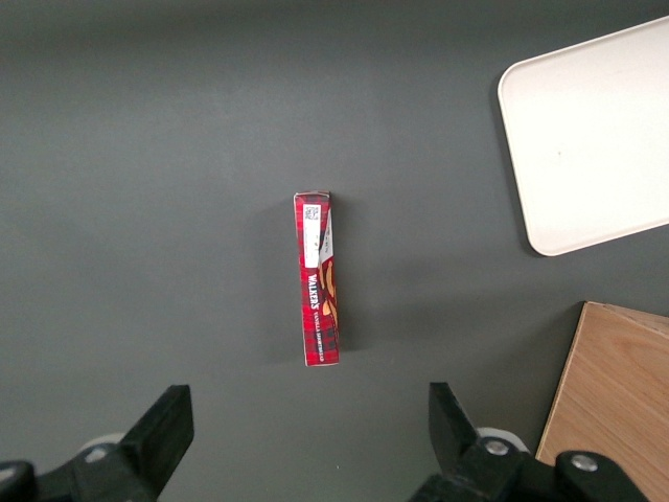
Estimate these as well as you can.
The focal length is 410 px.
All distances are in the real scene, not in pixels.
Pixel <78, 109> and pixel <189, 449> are 52.1 cm apart.
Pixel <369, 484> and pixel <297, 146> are 53.0 cm apart.
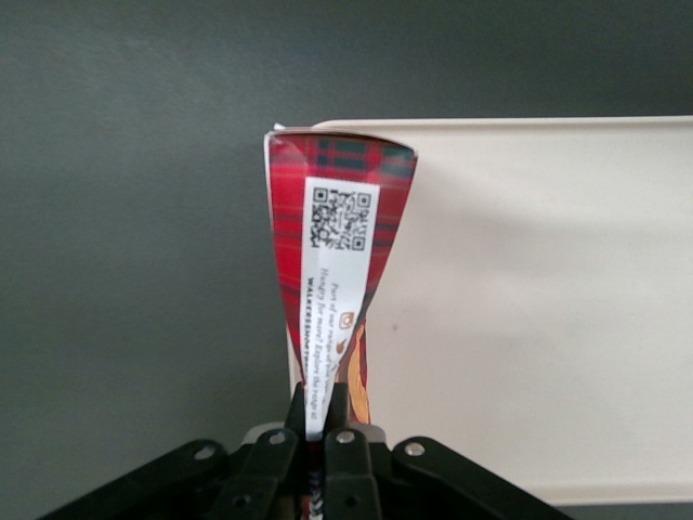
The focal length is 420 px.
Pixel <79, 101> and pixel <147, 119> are 3.9 cm apart.
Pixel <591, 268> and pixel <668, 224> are 5.5 cm apart.
